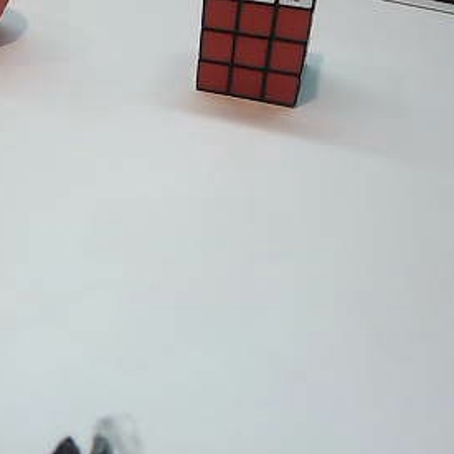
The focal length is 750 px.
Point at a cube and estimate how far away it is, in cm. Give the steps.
Position in the image: (260, 2)
Opposite edges: (202, 21), (307, 39)
Span in pixels = sqrt((307 - 202)^2 + (39 - 21)^2) = 107 px
Actual span ≈ 5.6 cm
Depth = focal length * actual span / span in pixels = 750 * 5.6 / 107 = 39.3 cm
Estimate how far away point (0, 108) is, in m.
0.40
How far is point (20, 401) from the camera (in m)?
0.25
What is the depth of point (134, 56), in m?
0.45
